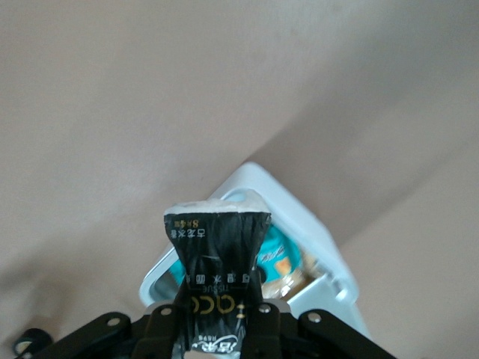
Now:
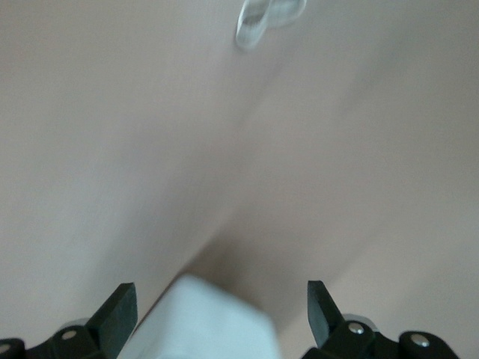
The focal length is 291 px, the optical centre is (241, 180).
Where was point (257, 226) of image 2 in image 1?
[334, 118]
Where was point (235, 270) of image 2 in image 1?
[302, 164]
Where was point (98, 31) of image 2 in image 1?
out of view
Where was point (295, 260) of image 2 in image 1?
[365, 164]
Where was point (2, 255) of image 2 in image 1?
[92, 108]
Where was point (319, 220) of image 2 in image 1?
[400, 121]
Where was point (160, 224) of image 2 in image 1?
[240, 98]
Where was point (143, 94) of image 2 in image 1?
out of view
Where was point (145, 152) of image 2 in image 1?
[241, 18]
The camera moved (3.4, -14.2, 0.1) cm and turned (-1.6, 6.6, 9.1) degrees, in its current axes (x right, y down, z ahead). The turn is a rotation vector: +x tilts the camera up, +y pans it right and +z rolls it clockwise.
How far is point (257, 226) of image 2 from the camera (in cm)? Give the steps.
Same point in image 1: (334, 118)
Lens distortion: small
With the camera's turn undone = (334, 118) rotated by (1.6, -6.6, -9.1) degrees = (288, 100)
Shift in y = 100 − 226 = -126 px
Pixels from centre = 100 − 180 = -80 px
Depth = (focal length × move down − pixels from centre × move ahead) ÷ shift = (291 × (-14.2) − (-80) × 0.1) ÷ (-126) = (-4132.2 − (-8)) ÷ (-126) = -4124.2 ÷ (-126) = 32.7 cm
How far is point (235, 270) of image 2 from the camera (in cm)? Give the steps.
Same point in image 1: (302, 164)
Lens distortion: small
With the camera's turn undone = (302, 164) rotated by (1.6, -6.6, -9.1) degrees = (264, 150)
Shift in y = 150 − 270 = -120 px
Pixels from centre = 150 − 180 = -30 px
Depth = (focal length × move down − pixels from centre × move ahead) ÷ shift = (291 × (-14.2) − (-30) × 0.1) ÷ (-120) = (-4132.2 − (-3)) ÷ (-120) = -4129.2 ÷ (-120) = 34.4 cm
